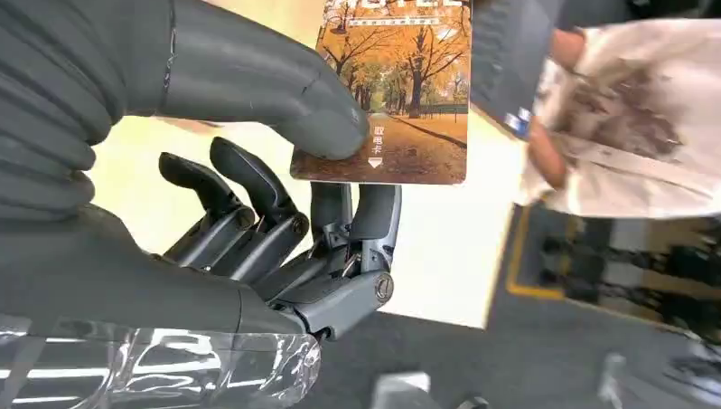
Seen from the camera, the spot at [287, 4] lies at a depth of 362 millimetres.
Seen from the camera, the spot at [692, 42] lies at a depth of 759 millimetres.
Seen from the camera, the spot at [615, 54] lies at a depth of 867 millimetres.
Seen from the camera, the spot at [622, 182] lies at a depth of 815 millimetres.
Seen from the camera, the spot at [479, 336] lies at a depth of 1926 millimetres.
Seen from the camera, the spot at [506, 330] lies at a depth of 2066 millimetres.
